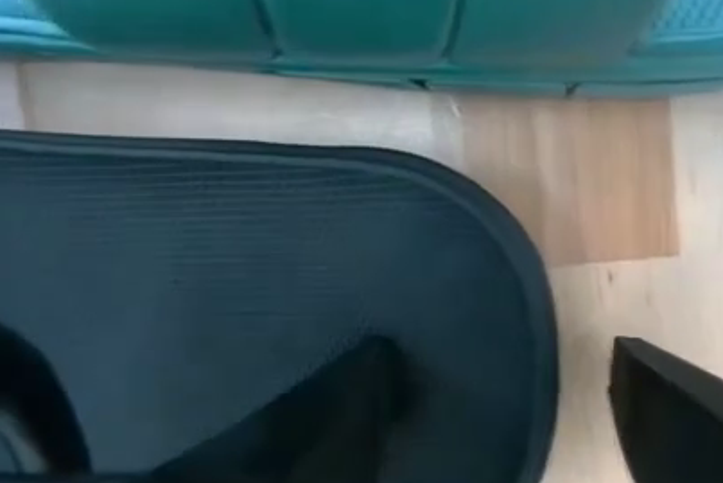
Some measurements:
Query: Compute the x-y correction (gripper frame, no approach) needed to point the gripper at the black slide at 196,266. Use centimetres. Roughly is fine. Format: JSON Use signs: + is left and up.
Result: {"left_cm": 5, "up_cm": 2}
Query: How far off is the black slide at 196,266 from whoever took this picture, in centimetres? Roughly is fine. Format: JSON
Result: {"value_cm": 10}
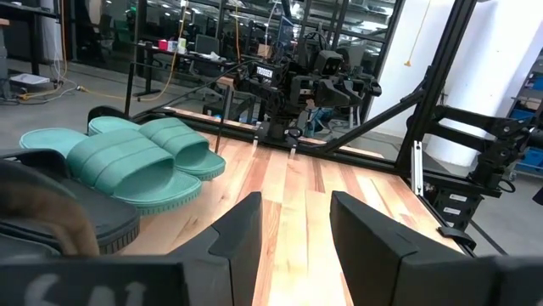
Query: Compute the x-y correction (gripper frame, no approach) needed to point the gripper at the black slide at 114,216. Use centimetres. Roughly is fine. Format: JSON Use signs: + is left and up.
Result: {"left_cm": 16, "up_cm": -9}
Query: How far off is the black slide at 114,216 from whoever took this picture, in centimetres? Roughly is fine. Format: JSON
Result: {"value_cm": 26}
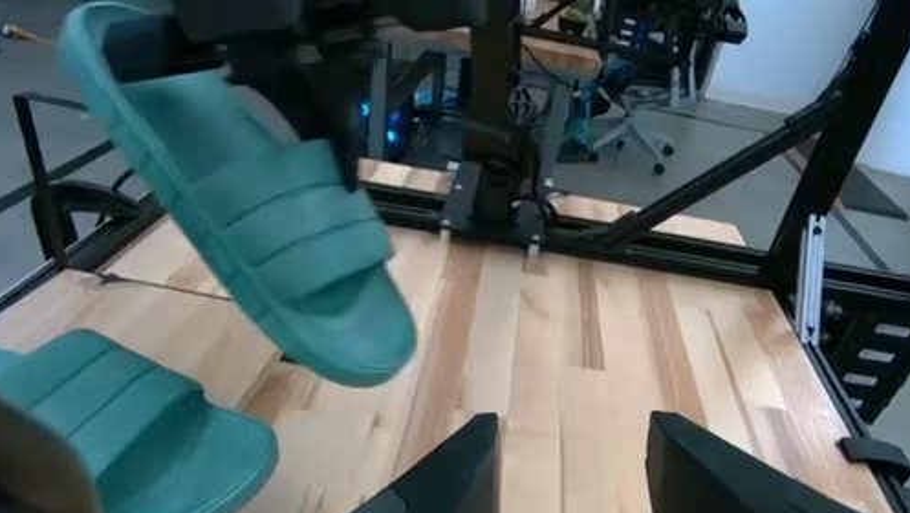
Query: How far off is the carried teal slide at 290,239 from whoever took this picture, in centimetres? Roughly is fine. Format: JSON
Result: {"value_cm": 30}
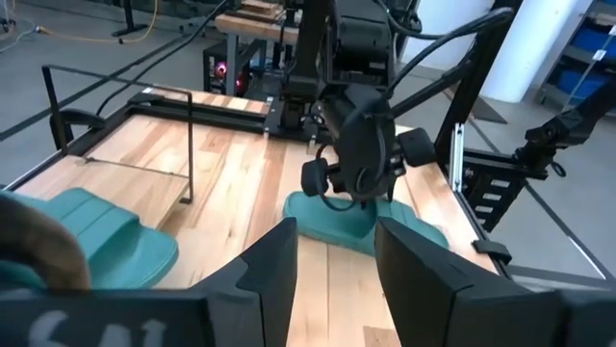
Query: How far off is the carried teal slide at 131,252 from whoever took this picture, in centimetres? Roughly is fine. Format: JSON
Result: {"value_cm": 32}
